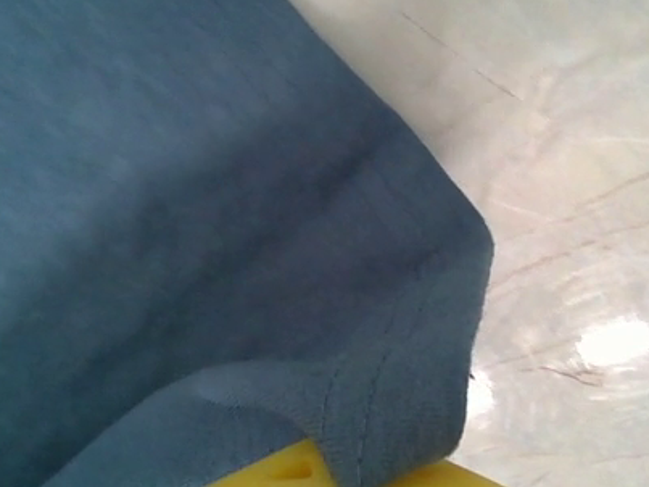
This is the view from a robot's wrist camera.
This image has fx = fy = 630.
Q1. Distance of the spot at (26, 62) from the lens? Use cm. Digits only.
A1. 15.5

Q2. From the spot at (229, 233), how far is the spot at (559, 176)? Use cm. Digits only.
A2. 8.3

Q3. Estimate the camera's range to the spot at (516, 66). Use cm. Digits only.
A3. 14.2

Q4. I'd like the distance from the camera to the spot at (229, 233). Use cm. Digits only.
A4. 16.4

Q5. How far into the scene is the spot at (559, 176), counting from the camera? Use cm. Digits only.
A5. 14.9

